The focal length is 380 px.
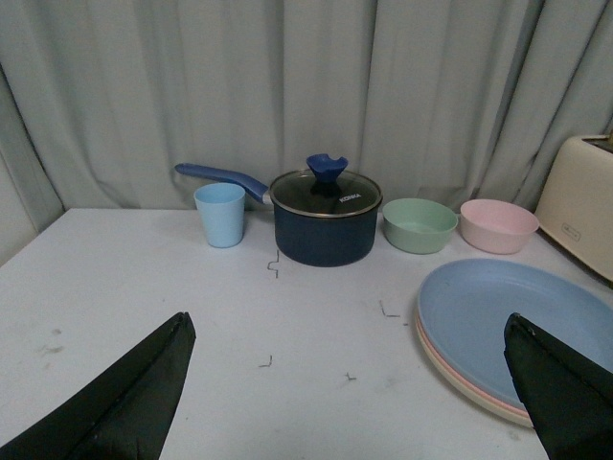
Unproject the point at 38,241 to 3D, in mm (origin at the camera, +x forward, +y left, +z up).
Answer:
(620, 438, -9)

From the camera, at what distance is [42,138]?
0.61m

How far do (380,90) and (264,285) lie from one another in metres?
0.33

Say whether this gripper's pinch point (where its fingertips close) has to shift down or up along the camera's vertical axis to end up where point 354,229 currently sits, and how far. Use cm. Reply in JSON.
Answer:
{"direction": "up", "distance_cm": 3.0}

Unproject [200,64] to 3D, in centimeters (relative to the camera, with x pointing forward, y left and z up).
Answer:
(53.9, 15.0, 24.2)

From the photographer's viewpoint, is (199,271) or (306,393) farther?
(199,271)

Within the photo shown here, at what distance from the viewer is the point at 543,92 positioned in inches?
22.31

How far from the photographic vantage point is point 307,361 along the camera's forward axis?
1.363 ft

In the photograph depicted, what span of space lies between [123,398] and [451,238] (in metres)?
0.65

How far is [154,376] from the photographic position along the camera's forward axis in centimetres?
7.9

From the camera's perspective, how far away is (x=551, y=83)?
1.836 feet

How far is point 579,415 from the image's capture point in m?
0.08

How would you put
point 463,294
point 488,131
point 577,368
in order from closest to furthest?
point 577,368
point 463,294
point 488,131

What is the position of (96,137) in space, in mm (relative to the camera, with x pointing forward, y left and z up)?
(610, 338, 158)

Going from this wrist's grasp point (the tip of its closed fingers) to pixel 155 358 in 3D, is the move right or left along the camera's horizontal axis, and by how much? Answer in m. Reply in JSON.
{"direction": "left", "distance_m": 0.040}

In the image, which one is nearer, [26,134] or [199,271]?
[199,271]

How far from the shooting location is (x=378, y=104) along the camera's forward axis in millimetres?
575

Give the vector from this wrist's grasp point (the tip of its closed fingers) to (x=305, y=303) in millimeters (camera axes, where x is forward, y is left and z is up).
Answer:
(396, 11, -67)

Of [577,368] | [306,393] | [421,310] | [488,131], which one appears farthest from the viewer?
[488,131]

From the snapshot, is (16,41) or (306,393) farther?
(16,41)

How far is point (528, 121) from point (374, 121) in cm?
24.1

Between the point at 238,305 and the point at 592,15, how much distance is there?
0.61 m

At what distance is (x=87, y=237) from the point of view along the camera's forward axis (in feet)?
2.08

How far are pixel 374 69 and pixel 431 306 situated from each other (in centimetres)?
33.7

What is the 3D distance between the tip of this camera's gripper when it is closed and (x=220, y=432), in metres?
0.30

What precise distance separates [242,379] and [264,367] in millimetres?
27

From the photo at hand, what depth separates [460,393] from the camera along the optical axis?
1.249 feet
